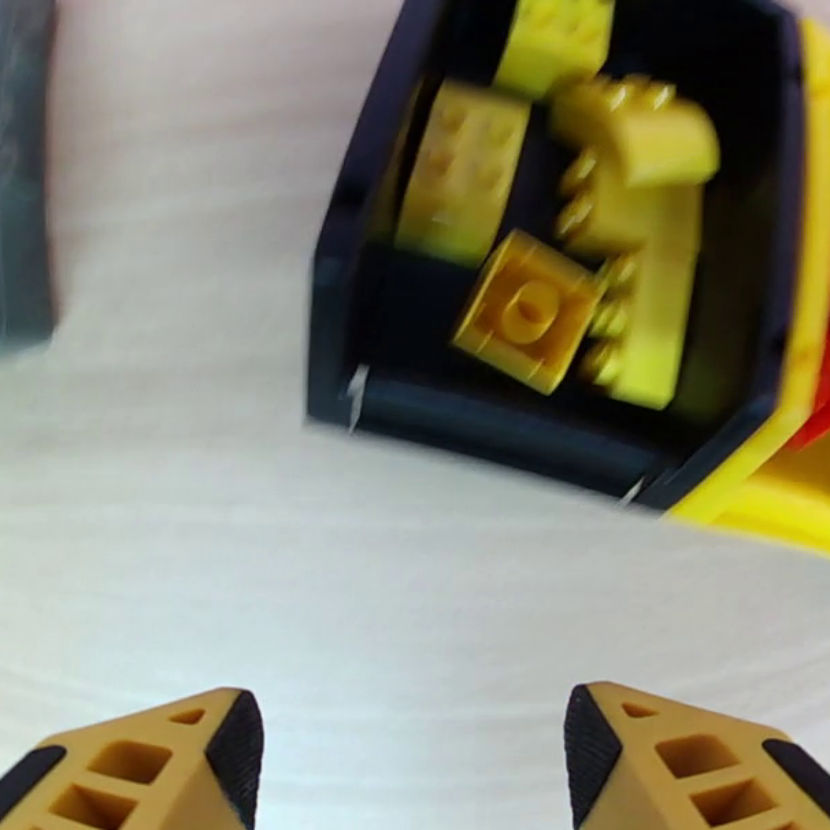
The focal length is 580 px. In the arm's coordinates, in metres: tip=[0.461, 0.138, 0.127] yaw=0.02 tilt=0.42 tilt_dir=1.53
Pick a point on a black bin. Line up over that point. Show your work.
Black bin: at (482, 418)
Spot straight below the gripper: (403, 547)
Offset right in the picture ≈ 0.022 m
Offset up in the picture ≈ 0.048 m
Picture right, in the arm's axes = (cos(yaw), sin(yaw)) = (cos(0.02), sin(0.02)) = (1.000, 0.020)
Picture up, in the arm's axes = (-sin(yaw), cos(yaw)) = (-0.020, 1.000)
Move = offset right × picture right + offset up × picture up = 0.022 × (1.000, 0.020) + 0.048 × (-0.020, 1.000) = (0.021, 0.048) m
Goal = tip + move = (0.461, 0.138) + (0.021, 0.048) = (0.482, 0.186) m
Length of the move = √(0.021² + 0.048²) = 0.052 m
Lined up before the move (within 0.02 m)? 0.052 ≥ 0.02, so no
